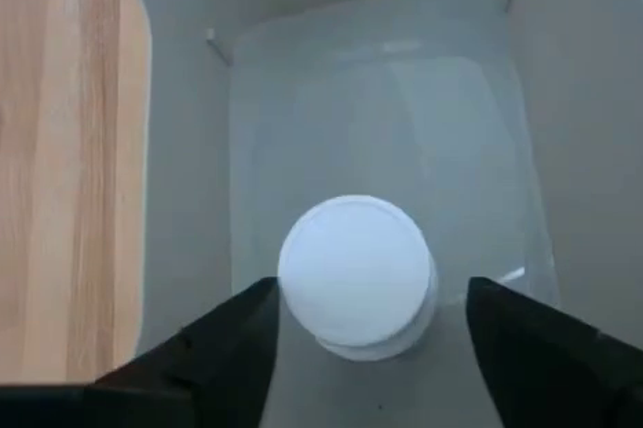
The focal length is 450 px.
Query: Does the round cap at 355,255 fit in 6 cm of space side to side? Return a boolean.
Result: True
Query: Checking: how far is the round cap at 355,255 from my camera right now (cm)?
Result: About 9.7 cm.
